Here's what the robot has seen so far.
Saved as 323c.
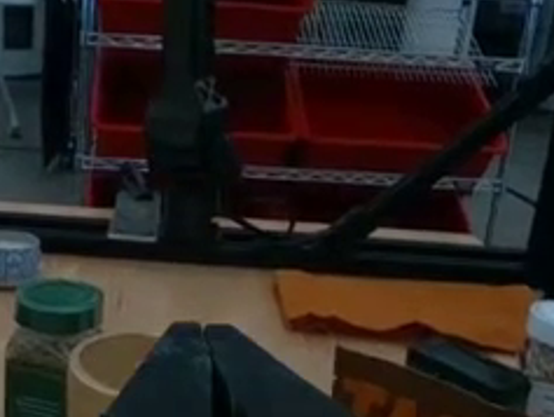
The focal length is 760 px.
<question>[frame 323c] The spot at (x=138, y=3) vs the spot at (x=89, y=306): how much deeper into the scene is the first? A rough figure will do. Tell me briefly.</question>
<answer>Looks like 160 centimeters.</answer>
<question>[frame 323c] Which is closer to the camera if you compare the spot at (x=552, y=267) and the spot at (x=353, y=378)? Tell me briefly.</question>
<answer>The spot at (x=353, y=378), by the look of it.</answer>
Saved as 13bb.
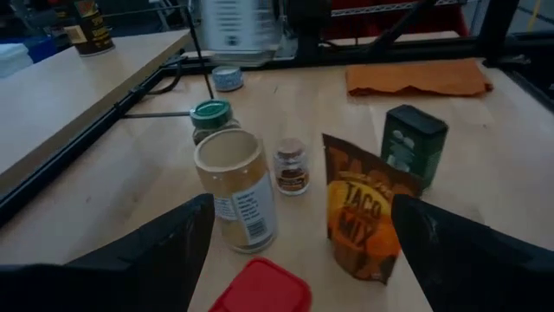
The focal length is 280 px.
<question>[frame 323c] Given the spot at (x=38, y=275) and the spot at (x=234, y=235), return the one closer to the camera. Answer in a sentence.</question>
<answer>The spot at (x=38, y=275) is in front.</answer>
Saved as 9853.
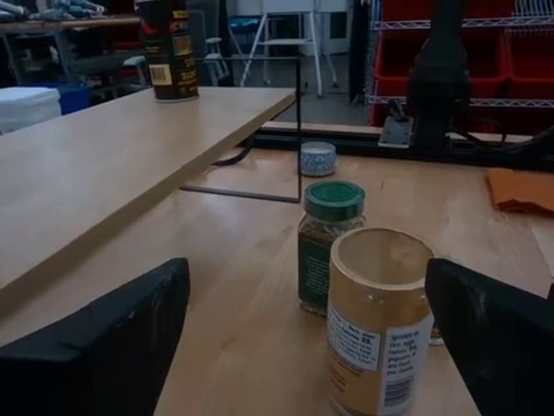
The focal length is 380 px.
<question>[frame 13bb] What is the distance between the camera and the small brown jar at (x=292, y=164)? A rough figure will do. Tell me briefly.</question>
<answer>32 centimeters from the camera.</answer>
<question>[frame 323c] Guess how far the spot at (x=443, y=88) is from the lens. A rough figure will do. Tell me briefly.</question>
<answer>Approximately 236 centimeters.</answer>
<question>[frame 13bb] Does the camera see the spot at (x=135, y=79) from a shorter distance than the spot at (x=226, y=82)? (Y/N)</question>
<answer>Y</answer>
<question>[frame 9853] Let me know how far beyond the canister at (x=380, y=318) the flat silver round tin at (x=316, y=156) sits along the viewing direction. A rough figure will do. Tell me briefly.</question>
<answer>Looks like 39 centimeters.</answer>
